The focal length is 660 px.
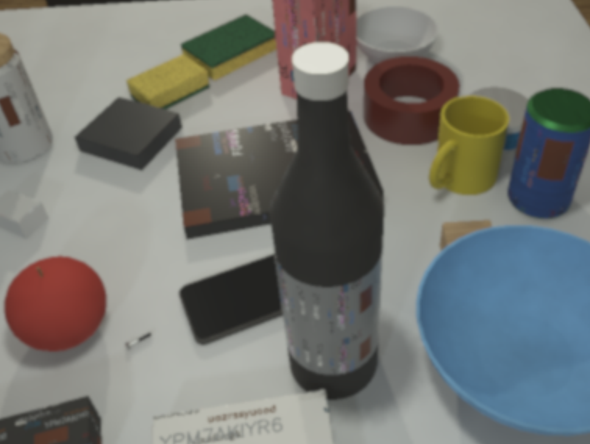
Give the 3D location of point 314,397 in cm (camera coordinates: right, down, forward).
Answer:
(1.6, 13.5, 51.5)

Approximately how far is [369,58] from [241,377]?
0.493 m

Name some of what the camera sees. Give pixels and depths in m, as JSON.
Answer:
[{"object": "sponge", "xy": [230, 46], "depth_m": 0.874}]

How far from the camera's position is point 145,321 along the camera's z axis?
61.2 cm

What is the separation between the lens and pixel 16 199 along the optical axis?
0.696m

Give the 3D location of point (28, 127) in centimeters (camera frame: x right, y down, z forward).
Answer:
(-29.1, -10.4, 74.6)

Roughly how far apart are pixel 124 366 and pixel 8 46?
35.6 cm

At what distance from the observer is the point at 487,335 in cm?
57.0

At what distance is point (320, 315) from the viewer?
0.459 meters

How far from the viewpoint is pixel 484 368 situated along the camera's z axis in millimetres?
549

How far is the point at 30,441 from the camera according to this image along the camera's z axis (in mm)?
501

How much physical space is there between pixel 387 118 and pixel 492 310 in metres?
0.258

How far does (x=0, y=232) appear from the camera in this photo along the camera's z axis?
0.702 meters

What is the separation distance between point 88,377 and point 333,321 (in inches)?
9.40

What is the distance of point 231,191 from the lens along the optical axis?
69.4 centimetres
